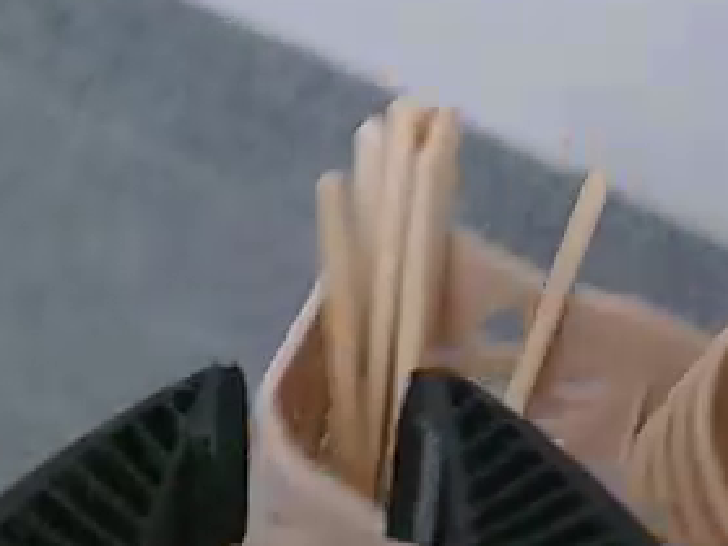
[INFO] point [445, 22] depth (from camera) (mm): 483
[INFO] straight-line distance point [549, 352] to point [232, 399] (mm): 158
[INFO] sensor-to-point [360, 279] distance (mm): 245
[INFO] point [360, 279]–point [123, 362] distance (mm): 171
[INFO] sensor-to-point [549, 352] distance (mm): 270
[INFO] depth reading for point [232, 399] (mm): 122
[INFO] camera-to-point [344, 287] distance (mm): 243
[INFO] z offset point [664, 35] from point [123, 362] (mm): 59
